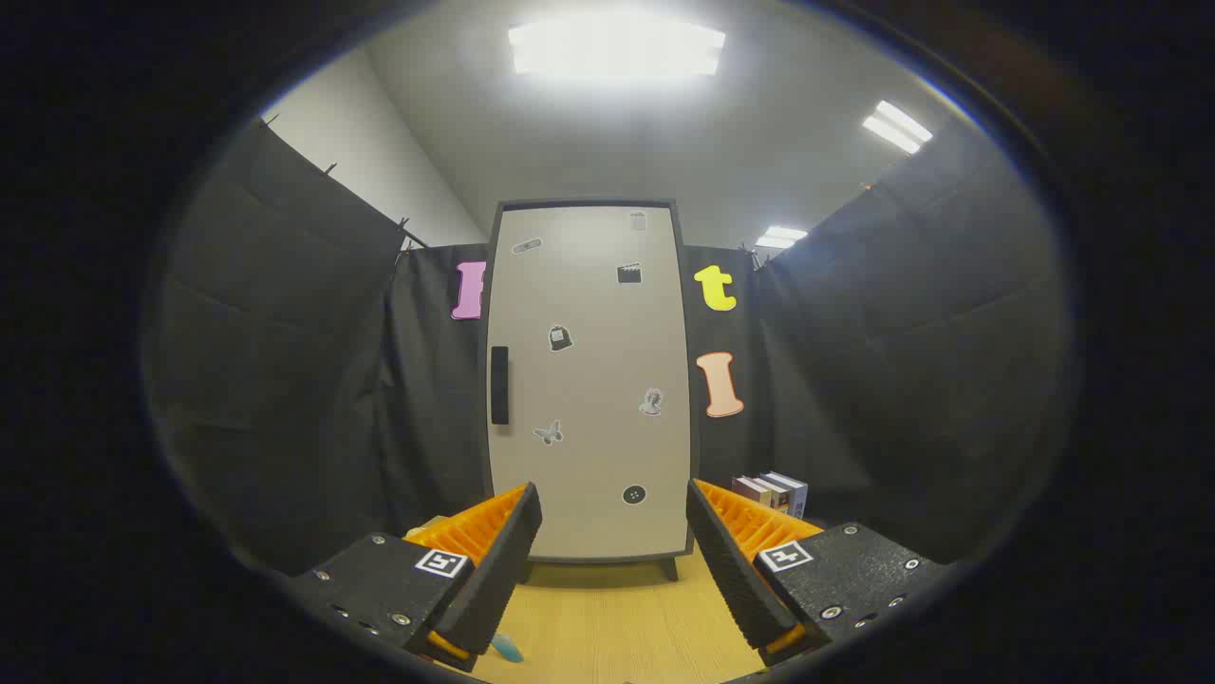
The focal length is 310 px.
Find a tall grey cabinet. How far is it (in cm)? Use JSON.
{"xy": [588, 380], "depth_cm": 49.4}
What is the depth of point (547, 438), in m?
0.473
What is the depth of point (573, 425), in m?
0.479
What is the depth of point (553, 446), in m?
0.471
